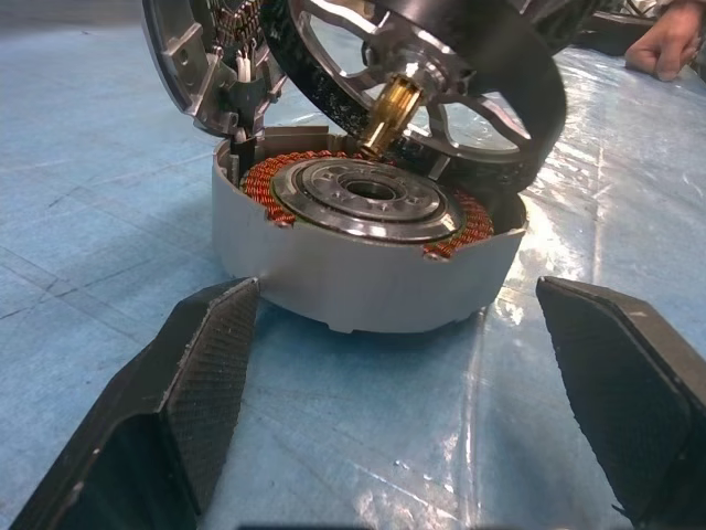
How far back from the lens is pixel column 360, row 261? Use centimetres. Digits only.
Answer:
9.7
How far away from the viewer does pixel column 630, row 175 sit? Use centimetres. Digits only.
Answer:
25.0
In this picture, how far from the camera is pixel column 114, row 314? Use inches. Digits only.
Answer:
4.5
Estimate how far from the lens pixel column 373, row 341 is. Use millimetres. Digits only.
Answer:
119
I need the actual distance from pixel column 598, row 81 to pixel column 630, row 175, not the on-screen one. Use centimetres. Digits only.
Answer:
31.1
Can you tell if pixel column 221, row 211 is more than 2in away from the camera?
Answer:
yes
